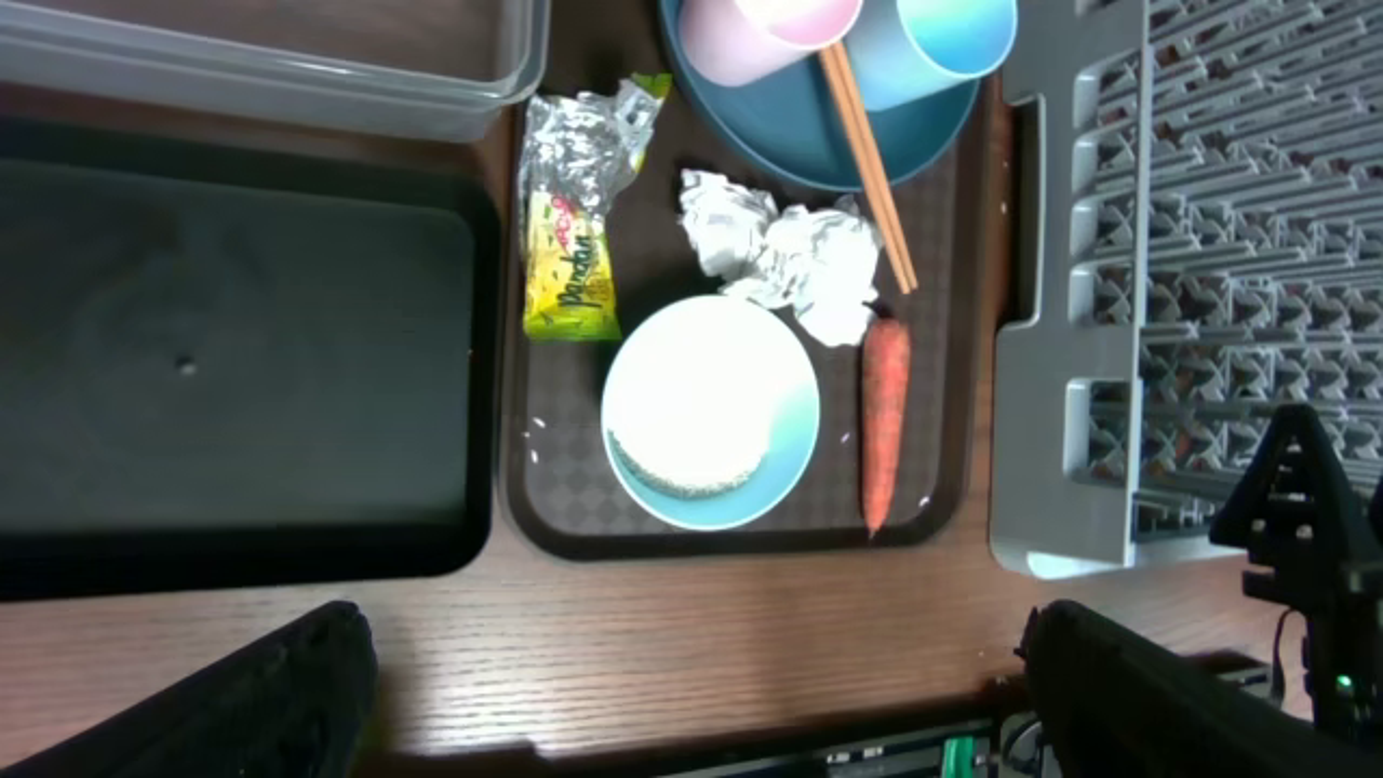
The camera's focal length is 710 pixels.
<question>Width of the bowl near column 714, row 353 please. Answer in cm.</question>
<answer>11.7 centimetres</answer>
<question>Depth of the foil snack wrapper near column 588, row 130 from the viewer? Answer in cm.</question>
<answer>36.3 centimetres</answer>
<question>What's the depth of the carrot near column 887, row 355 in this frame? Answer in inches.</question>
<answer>16.6 inches</answer>
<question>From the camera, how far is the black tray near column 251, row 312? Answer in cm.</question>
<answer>32.2 centimetres</answer>
